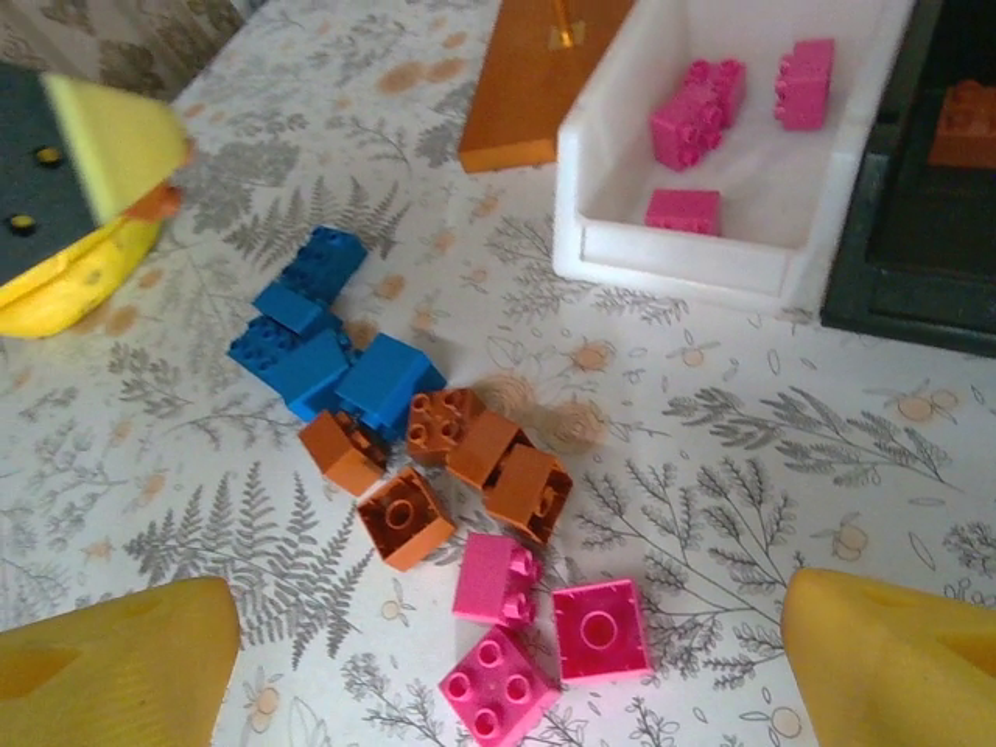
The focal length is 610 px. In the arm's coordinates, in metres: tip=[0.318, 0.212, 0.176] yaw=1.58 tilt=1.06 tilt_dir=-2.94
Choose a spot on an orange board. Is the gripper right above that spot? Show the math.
Orange board: pixel (531, 81)
Spot straight below the gripper: (649, 703)
Error right in the image ≈ -0.021 m
Error up in the image ≈ 0.362 m
Image right, in the arm's axes = (cos(yaw), sin(yaw)) = (cos(1.58), sin(1.58)) = (-0.009, 1.000)
Image up, in the arm's axes = (-sin(yaw), cos(yaw)) = (-1.000, -0.009)
Move = error right × image right + error up × image up = -0.021 × (-0.009, 1.000) + 0.362 × (-1.000, -0.009) = (-0.362, -0.024) m
New position = tip + move = (0.318, 0.212) + (-0.362, -0.024) = (-0.044, 0.188) m
Length of the move = √((-0.362)² + (-0.024)²) = 0.363 m
Lined up (within 0.02 m)? 0.363 ≥ 0.02, so no
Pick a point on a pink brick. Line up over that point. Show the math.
Pink brick: pixel (500, 571)
Spot straight below the gripper: (649, 703)
Error right in the image ≈ -0.046 m
Error up in the image ≈ 0.043 m
Image right, in the arm's axes = (cos(yaw), sin(yaw)) = (cos(1.58), sin(1.58)) = (-0.009, 1.000)
Image up, in the arm's axes = (-sin(yaw), cos(yaw)) = (-1.000, -0.009)
Move = error right × image right + error up × image up = -0.046 × (-0.009, 1.000) + 0.043 × (-1.000, -0.009) = (-0.043, -0.046) m
New position = tip + move = (0.318, 0.212) + (-0.043, -0.046) = (0.275, 0.166) m
Length of the move = √((-0.043)² + (-0.046)²) = 0.063 m
Lined up before moving (within 0.02 m)? 0.063 ≥ 0.02, so no
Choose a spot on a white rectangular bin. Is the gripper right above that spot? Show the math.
White rectangular bin: pixel (786, 182)
Spot straight below the gripper: (649, 703)
Error right in the image ≈ 0.106 m
Error up in the image ≈ 0.232 m
Image right, in the arm's axes = (cos(yaw), sin(yaw)) = (cos(1.58), sin(1.58)) = (-0.009, 1.000)
Image up, in the arm's axes = (-sin(yaw), cos(yaw)) = (-1.000, -0.009)
Move = error right × image right + error up × image up = 0.106 × (-0.009, 1.000) + 0.232 × (-1.000, -0.009) = (-0.233, 0.104) m
New position = tip + move = (0.318, 0.212) + (-0.233, 0.104) = (0.085, 0.316) m
Length of the move = √((-0.233)² + 0.104²) = 0.255 m
Lined up (within 0.02 m)? 0.255 ≥ 0.02, so no
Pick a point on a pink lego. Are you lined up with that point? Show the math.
Pink lego: pixel (599, 621)
Spot straight below the gripper: (649, 703)
Error right in the image ≈ -0.012 m
Error up in the image ≈ 0.025 m
Image right, in the arm's axes = (cos(yaw), sin(yaw)) = (cos(1.58), sin(1.58)) = (-0.009, 1.000)
Image up, in the arm's axes = (-sin(yaw), cos(yaw)) = (-1.000, -0.009)
Move = error right × image right + error up × image up = -0.012 × (-0.009, 1.000) + 0.025 × (-1.000, -0.009) = (-0.025, -0.012) m
New position = tip + move = (0.318, 0.212) + (-0.025, -0.012) = (0.293, 0.200) m
Length of the move = √((-0.025)² + (-0.012)²) = 0.028 m
Lined up (within 0.02 m)? 0.028 ≥ 0.02, so no
